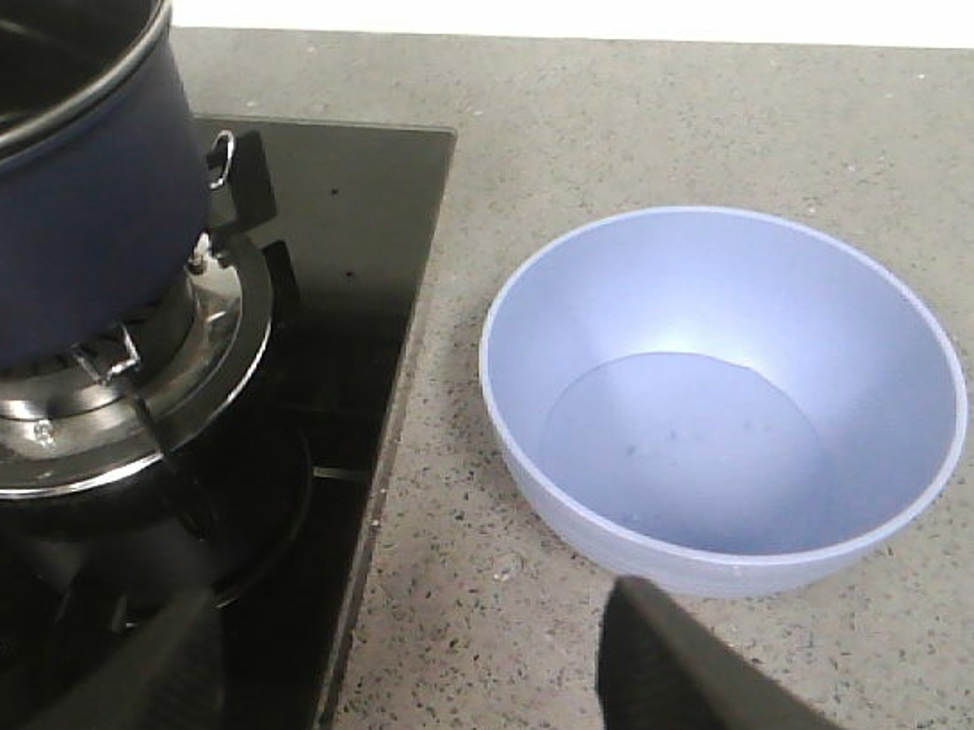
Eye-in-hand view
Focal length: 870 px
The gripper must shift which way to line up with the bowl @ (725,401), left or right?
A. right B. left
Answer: A. right
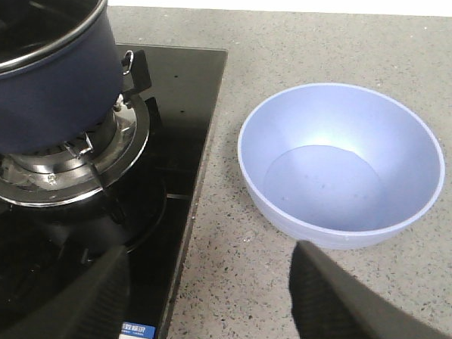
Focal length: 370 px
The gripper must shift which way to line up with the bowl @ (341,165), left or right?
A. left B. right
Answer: B. right
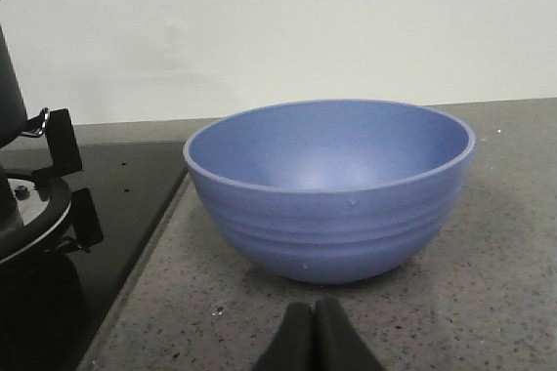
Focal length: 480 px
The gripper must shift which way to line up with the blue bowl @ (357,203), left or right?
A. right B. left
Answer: A. right
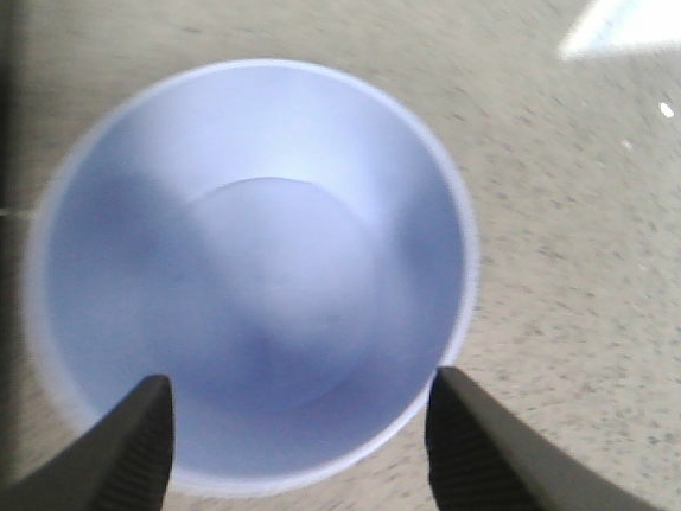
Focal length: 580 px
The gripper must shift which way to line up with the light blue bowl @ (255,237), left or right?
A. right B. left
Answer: B. left
